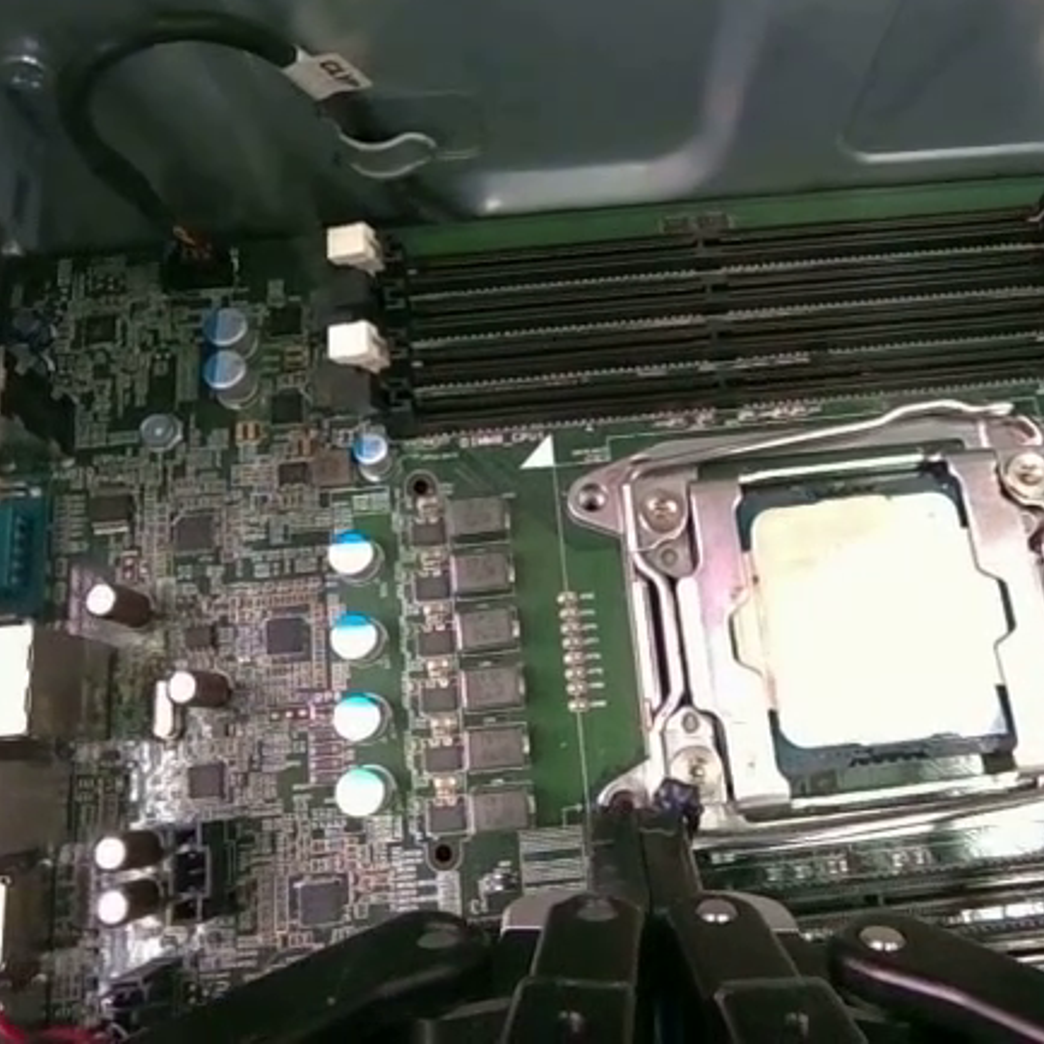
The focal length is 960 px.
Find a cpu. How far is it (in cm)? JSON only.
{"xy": [867, 614], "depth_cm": 17.0}
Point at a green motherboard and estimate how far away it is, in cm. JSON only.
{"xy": [244, 614], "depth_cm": 17.7}
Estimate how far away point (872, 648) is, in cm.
16.8
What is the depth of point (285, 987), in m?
0.093
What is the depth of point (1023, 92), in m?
0.181
